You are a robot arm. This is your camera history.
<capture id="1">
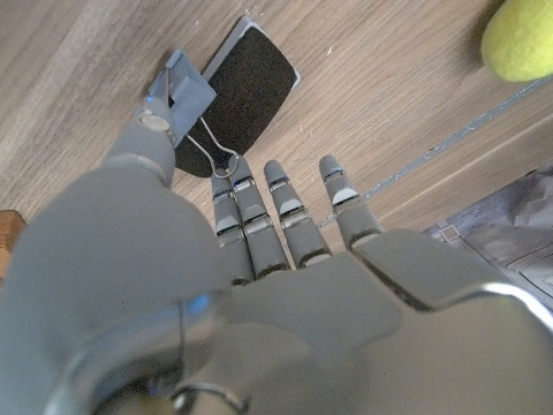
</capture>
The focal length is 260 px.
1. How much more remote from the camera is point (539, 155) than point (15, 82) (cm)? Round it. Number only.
33
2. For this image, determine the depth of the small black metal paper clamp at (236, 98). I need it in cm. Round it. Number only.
18
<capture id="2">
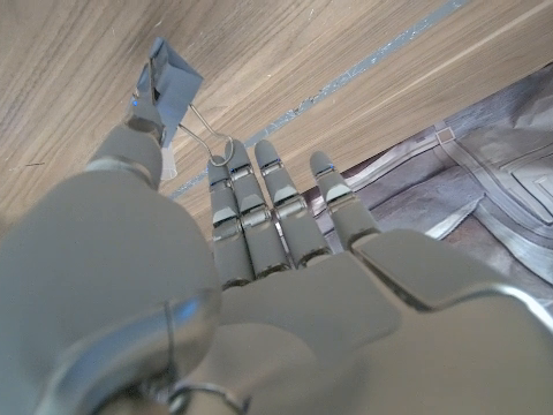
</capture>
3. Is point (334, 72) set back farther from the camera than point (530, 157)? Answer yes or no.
no
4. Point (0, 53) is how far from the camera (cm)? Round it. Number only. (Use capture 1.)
14
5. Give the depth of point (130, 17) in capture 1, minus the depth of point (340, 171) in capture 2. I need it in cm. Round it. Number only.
-42
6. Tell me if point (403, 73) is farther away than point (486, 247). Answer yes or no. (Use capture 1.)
no
